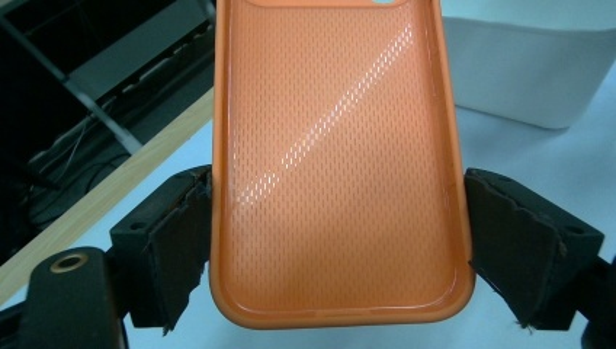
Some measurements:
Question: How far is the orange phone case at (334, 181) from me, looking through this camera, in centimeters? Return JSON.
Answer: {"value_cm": 9.2}

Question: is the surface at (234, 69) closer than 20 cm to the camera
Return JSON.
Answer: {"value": true}

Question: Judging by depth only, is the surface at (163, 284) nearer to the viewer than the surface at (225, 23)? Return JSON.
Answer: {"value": true}

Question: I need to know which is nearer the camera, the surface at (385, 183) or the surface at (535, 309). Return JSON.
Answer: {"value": "surface at (535, 309)"}

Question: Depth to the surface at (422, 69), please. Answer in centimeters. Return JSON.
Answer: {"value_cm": 9.9}

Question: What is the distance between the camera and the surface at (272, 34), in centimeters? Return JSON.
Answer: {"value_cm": 10.0}

